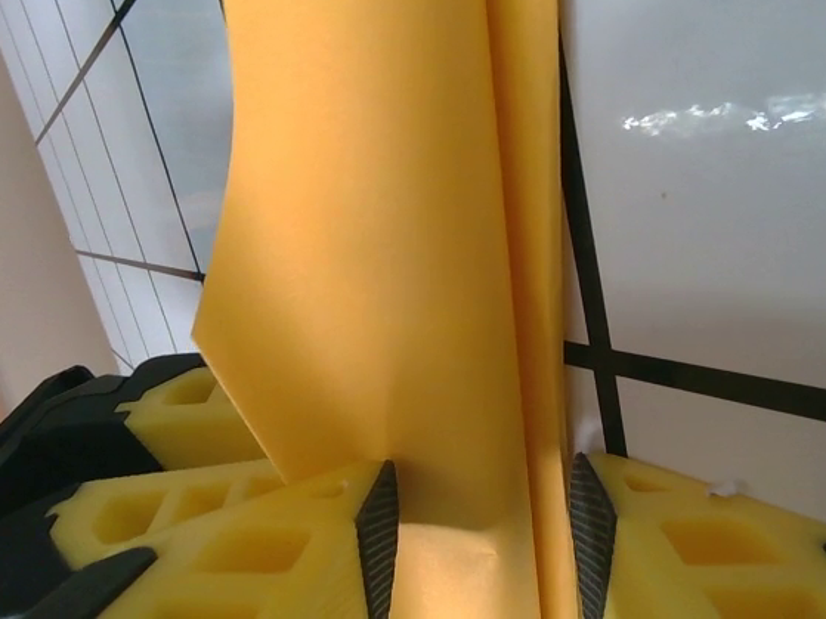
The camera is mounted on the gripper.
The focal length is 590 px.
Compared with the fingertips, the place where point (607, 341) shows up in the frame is higher.
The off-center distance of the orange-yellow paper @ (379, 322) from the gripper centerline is 1.6 centimeters left.
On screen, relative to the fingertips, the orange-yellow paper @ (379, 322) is higher.
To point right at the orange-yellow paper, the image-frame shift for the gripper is up.
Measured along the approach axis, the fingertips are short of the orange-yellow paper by 0.7 centimeters.
